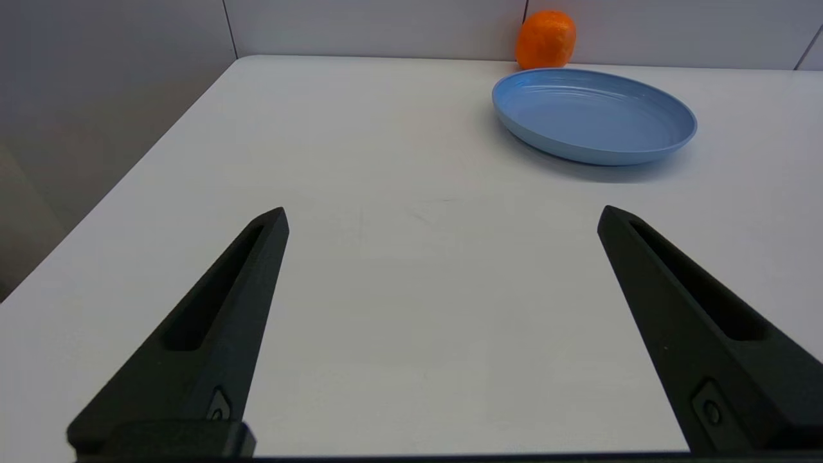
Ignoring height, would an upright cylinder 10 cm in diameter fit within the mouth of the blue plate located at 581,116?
Yes.
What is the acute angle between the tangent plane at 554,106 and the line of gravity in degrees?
87
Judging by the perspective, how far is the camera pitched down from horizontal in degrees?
41
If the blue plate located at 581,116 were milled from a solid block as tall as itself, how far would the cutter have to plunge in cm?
2
